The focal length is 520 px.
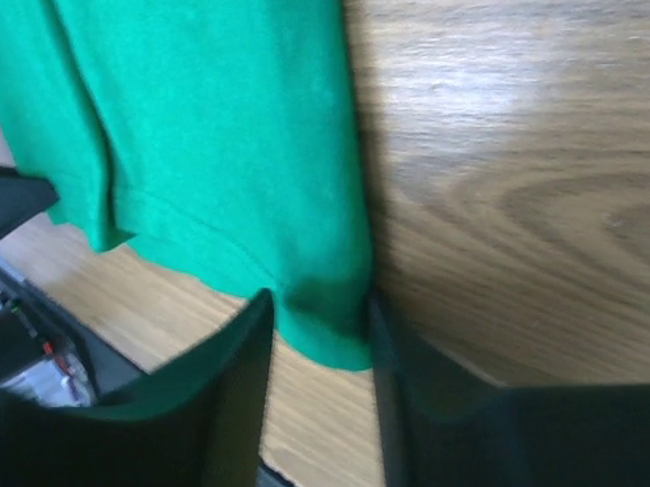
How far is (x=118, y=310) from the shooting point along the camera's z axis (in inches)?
12.94

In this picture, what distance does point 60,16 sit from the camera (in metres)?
0.192

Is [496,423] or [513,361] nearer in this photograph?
[496,423]

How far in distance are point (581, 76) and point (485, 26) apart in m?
0.020

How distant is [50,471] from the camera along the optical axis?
0.039 meters

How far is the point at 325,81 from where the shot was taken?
0.388 feet

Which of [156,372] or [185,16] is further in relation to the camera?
[185,16]

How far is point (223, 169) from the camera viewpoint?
0.540ft

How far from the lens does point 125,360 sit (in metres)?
0.375

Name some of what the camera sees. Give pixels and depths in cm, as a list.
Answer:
- green t-shirt [181, 72]: 15.7 cm

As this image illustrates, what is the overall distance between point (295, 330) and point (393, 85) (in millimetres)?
82

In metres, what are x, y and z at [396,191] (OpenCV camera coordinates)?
(0.018, -0.013, 0.127)

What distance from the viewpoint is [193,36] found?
14.4 cm

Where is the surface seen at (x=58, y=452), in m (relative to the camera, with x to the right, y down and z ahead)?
(-0.021, 0.016, 0.040)

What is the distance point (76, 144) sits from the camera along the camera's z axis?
0.224 metres

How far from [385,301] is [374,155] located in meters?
0.038

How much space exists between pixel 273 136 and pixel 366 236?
0.120ft

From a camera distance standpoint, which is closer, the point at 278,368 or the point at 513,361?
the point at 513,361
